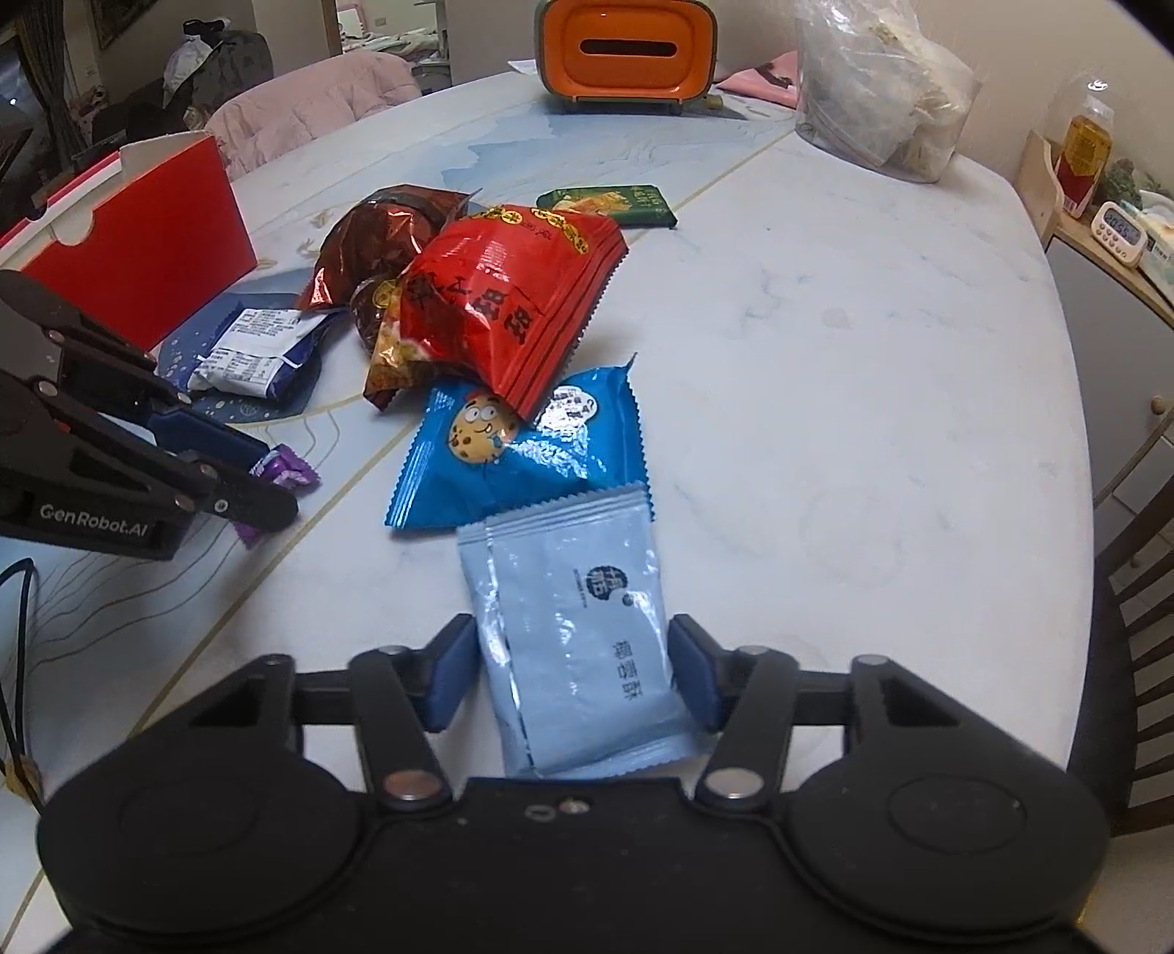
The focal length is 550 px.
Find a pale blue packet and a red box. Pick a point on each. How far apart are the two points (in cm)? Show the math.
Pale blue packet: at (579, 646), depth ≈ 13.0 cm
Red box: at (139, 243), depth ≈ 22.0 cm
Gap in the image plane ≈ 32.2 cm
Depth gap = 22.0 - 13.0 = 9.0 cm
Straight-line distance = √(gap in the image plane² + depth gap²) = √(32.2² + 9.0²) = 33.4 cm
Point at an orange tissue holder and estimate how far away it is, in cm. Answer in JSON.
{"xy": [624, 48], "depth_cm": 41.7}
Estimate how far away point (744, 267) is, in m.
0.288
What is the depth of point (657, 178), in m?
0.364
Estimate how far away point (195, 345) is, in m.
0.261
